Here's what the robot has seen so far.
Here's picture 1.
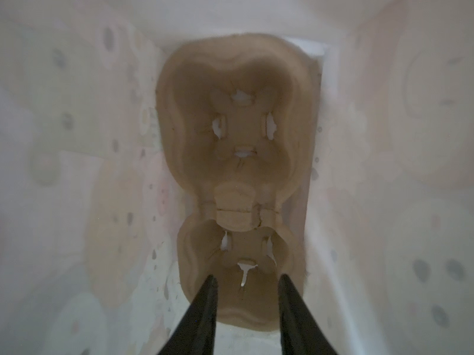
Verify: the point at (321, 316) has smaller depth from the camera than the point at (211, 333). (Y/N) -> N
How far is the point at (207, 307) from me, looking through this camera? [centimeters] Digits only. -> 7.4
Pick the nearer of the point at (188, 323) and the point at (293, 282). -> point at (188, 323)
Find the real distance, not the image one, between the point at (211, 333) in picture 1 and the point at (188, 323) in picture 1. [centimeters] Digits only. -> 0.8
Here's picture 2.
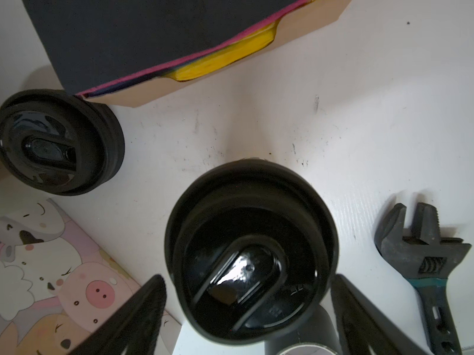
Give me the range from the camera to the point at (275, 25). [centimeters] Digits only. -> 13.0
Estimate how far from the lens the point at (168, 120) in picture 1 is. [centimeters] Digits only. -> 12.1
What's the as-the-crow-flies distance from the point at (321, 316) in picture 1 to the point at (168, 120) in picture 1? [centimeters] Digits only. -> 16.8
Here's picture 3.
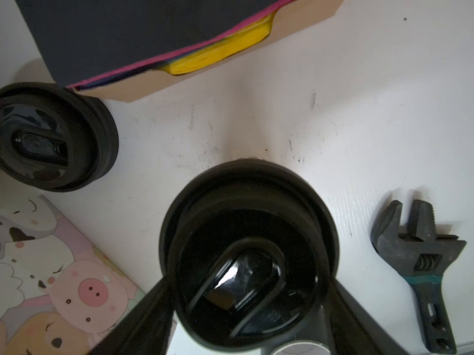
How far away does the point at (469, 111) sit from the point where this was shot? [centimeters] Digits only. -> 17.1
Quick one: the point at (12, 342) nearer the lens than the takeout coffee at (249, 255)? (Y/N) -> N
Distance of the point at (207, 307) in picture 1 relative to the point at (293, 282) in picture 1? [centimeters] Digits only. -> 6.9
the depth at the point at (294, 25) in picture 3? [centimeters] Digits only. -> 15.1
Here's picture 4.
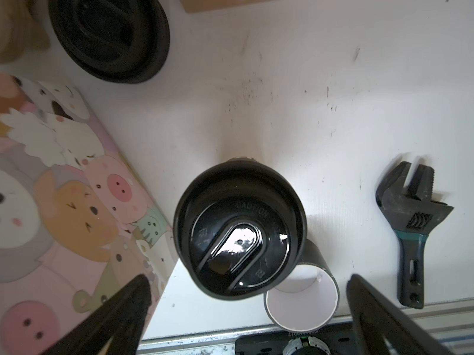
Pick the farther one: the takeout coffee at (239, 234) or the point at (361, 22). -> point at (361, 22)
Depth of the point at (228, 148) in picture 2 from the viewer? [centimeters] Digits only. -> 20.0
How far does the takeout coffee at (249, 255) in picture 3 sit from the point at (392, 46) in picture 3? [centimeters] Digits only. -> 20.8
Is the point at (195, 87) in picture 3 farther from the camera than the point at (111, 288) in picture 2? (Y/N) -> N
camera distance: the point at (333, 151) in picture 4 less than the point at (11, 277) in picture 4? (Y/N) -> N
